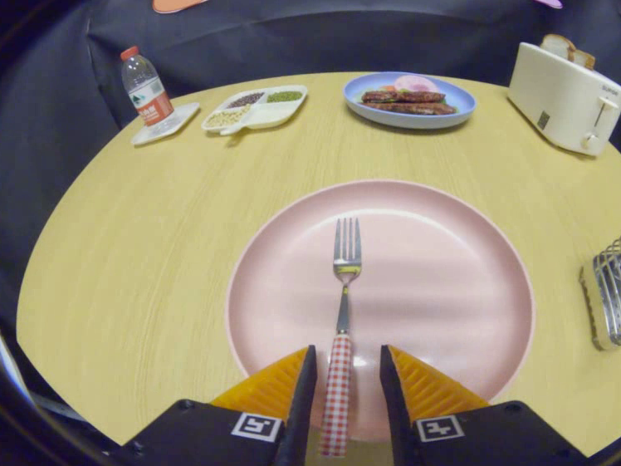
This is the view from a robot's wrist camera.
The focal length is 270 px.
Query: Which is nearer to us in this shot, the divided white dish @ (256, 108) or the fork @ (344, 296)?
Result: the fork
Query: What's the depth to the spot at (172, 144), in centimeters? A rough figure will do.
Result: 37 centimeters
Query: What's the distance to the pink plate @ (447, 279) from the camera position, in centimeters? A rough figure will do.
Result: 16 centimeters
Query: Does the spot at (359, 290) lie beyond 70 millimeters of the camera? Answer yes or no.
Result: yes
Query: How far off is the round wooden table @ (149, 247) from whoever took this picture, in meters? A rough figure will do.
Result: 0.23 meters
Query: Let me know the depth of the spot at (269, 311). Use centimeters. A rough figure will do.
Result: 17 centimeters
